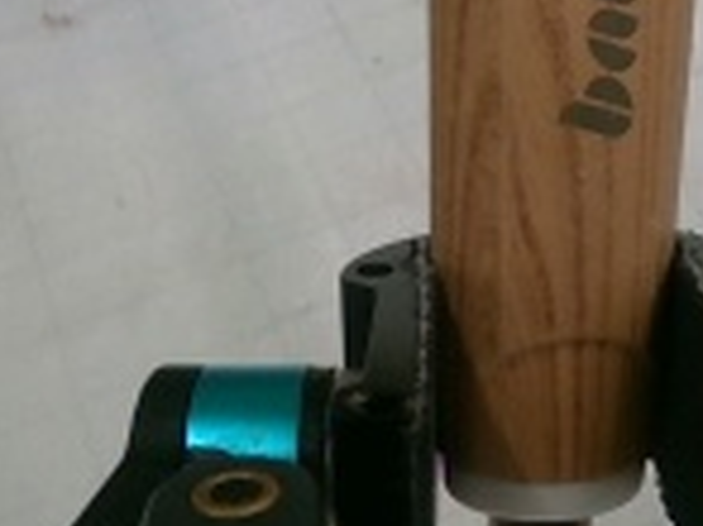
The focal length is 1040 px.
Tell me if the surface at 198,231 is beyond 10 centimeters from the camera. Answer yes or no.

yes

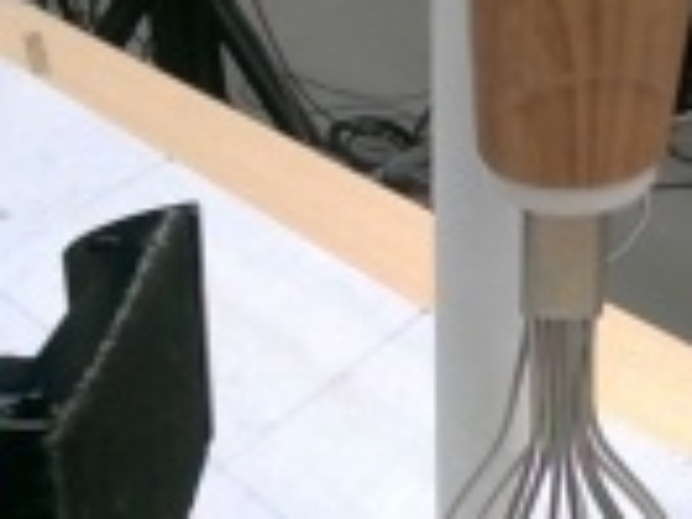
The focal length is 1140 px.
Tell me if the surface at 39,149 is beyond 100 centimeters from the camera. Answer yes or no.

no

